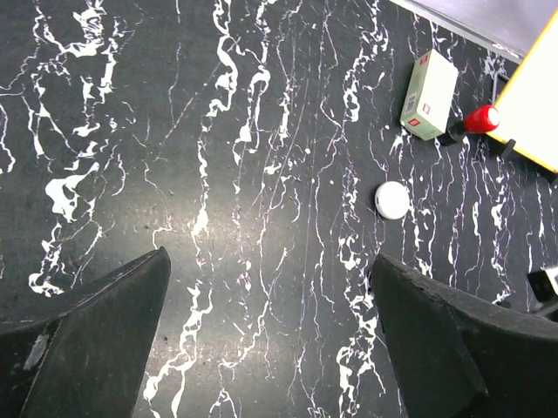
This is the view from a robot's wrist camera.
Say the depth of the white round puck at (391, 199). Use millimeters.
Approximately 439 mm.
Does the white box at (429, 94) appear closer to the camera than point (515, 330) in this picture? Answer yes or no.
no
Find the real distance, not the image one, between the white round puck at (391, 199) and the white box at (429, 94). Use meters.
Somewhere around 0.154 m.
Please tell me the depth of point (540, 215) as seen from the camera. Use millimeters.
Point (540, 215) sits about 603 mm away.
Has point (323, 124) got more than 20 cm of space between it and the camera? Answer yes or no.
yes
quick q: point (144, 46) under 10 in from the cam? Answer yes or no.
no
